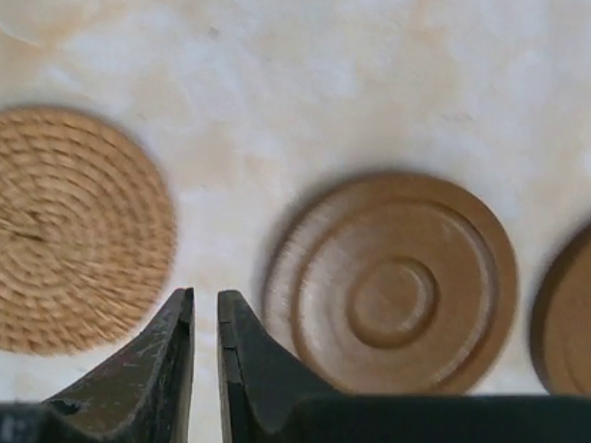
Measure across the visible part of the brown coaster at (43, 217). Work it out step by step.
Actual size ≈ 9.6 cm
Edges: (42, 107), (42, 353)
Size in the image = 353 - 107 = 246 px
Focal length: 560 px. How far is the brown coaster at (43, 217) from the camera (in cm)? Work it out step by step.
Distance = focal length × actual size / size in the image = 560 × 9.6 / 246 = 21.9 cm
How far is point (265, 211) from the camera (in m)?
0.225
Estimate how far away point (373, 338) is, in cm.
23.3
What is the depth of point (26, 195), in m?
0.207
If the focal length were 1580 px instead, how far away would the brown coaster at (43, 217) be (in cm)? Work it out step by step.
Distance = focal length × actual size / size in the image = 1580 × 9.6 / 246 = 61.7 cm
